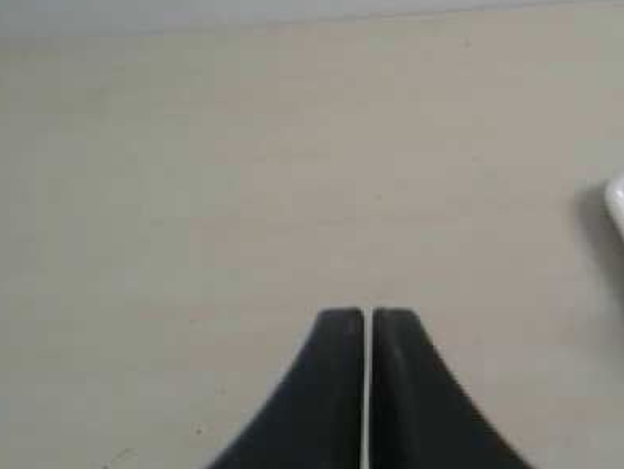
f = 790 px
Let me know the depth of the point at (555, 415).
roughly 33 cm
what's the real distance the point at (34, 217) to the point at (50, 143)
roughly 9 cm
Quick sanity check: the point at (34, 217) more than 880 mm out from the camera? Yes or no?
no
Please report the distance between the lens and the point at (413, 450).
roughly 8 cm
